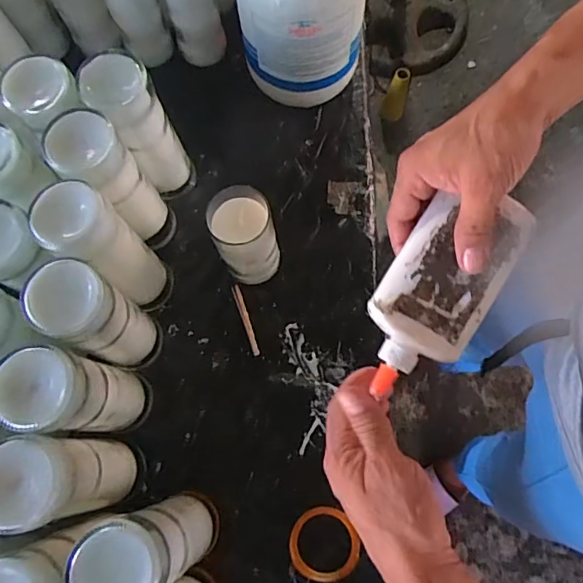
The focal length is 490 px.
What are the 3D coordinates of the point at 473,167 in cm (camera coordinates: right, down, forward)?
(12.0, -8.2, 32.1)

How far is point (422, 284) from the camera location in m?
0.354

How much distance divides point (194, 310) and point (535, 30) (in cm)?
145.6

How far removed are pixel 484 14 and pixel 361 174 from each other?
1204mm

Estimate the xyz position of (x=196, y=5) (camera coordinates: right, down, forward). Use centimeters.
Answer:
(-11.9, -35.8, 60.8)

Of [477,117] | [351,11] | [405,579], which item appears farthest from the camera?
[351,11]

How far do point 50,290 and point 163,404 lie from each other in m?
0.219

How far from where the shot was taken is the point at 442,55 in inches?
57.66

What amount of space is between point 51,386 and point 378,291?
268mm

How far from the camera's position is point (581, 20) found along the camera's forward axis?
0.314m

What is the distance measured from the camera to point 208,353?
1.922 ft

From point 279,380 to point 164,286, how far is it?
18.0 centimetres

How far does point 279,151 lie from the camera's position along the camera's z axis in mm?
655

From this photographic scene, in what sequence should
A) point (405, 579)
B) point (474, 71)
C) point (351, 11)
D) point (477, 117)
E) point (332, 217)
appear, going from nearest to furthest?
point (405, 579), point (477, 117), point (351, 11), point (332, 217), point (474, 71)

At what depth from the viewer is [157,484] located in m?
0.540

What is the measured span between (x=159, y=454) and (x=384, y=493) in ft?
1.062

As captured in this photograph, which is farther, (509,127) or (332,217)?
(332,217)

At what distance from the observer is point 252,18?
54.0 cm

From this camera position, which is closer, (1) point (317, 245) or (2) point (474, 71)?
(1) point (317, 245)

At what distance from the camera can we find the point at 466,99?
4.787 feet

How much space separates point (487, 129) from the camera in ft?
1.062

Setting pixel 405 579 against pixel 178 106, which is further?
pixel 178 106

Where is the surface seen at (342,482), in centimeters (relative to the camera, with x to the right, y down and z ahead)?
(3.3, 12.5, 31.8)
